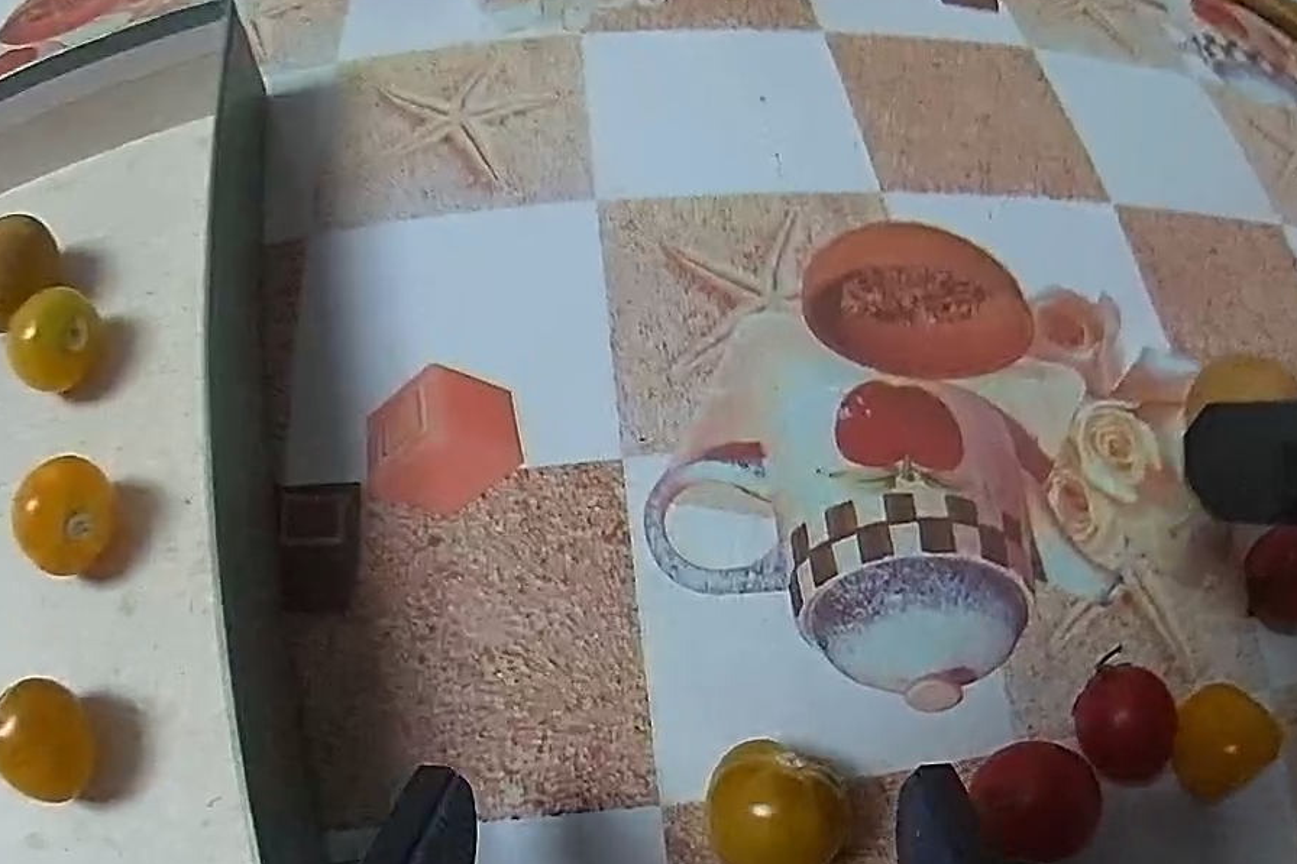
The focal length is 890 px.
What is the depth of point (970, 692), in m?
0.158
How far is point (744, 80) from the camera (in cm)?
20.5
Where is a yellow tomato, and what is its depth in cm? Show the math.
Pixel: (780, 814)
Opposite edges: (706, 792), (848, 844)
Size in pixels = sqrt((848 - 706)^2 + (844 - 792)^2) = 151 px
Real size: about 2.4 cm
Distance = focal length * real size / size in pixels = 890 * 2.4 / 151 = 14.1 cm
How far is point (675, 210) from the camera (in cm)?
18.8
